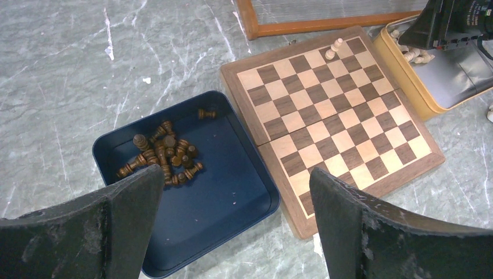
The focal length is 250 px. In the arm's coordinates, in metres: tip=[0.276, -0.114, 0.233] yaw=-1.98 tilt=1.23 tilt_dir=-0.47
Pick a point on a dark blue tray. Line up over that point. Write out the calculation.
Dark blue tray: pixel (213, 207)
Where the gripper would land: (215, 204)
Offset right in the image ≈ -0.003 m
Offset up in the image ≈ -0.005 m
Image right, in the arm's axes = (cos(yaw), sin(yaw)) = (cos(-1.98), sin(-1.98)) = (-0.398, -0.917)
Image up, in the arm's axes = (-sin(yaw), cos(yaw)) = (0.917, -0.398)
Move = offset right × image right + offset up × image up = -0.003 × (-0.398, -0.917) + (-0.005) × (0.917, -0.398) = (-0.003, 0.005) m
Target = tip + move = (0.276, -0.114) + (-0.003, 0.005) = (0.273, -0.109) m
Distance to move = √((-0.003)² + 0.005²) = 0.006 m
Lined up to begin with (within 0.02 m)? 0.006 < 0.02, so yes
